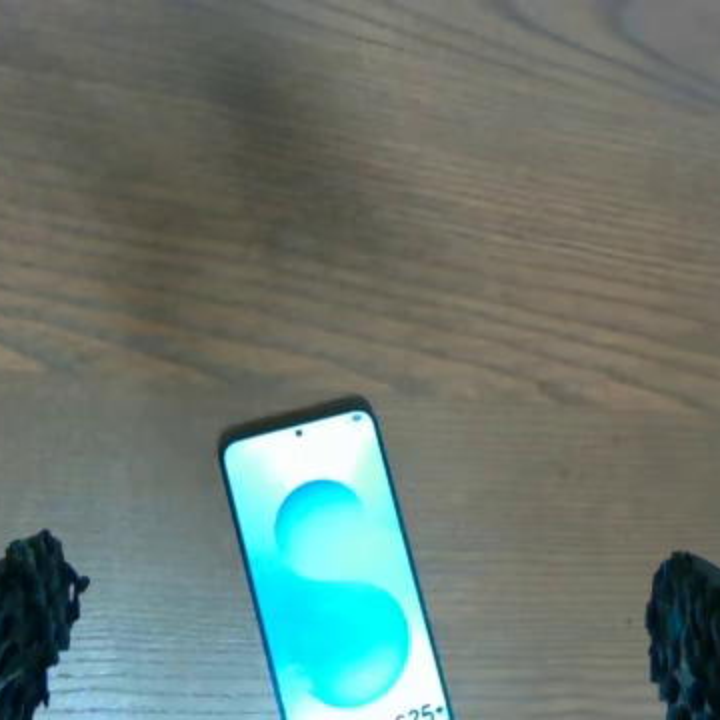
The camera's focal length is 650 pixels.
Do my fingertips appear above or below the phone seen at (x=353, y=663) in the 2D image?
Above.

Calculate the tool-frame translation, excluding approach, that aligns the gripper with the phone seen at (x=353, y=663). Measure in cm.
0.3 centimetres to the left, 17.7 centimetres down.

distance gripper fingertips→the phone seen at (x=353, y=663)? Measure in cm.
22.0 centimetres.

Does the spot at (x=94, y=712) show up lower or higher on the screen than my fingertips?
Lower.

